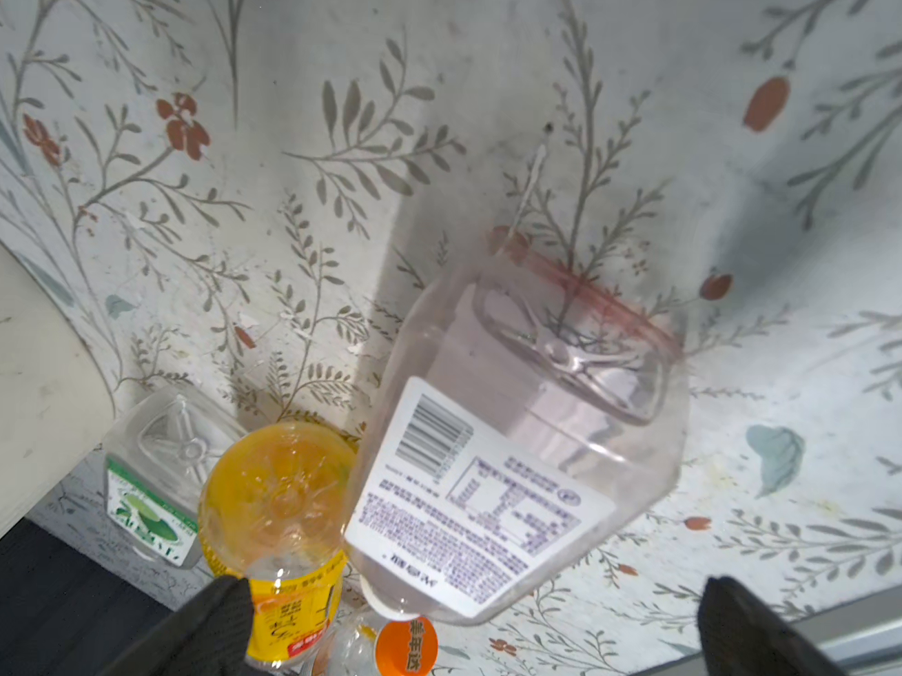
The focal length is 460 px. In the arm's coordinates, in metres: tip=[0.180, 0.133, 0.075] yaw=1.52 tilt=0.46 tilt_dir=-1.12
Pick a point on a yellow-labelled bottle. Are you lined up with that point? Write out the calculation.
Yellow-labelled bottle: at (273, 495)
Going straight down, the gripper lands at: (513, 495)
Offset right in the image: about -0.094 m
Offset up in the image: about -0.059 m
Image right, in the arm's axes = (cos(yaw), sin(yaw)) = (cos(1.52), sin(1.52)) = (0.051, 0.999)
Image up, in the arm's axes = (-sin(yaw), cos(yaw)) = (-0.999, 0.051)
Move = offset right * image right + offset up * image up = -0.094 * (0.051, 0.999) + (-0.059) * (-0.999, 0.051) = (0.054, -0.097) m
Goal = tip + move = (0.180, 0.133) + (0.054, -0.097) = (0.234, 0.036) m
Distance to move = sqrt(0.054^2 + (-0.097)^2) = 0.111 m
Lined up (within 0.02 m)? 0.111 >= 0.02, so no
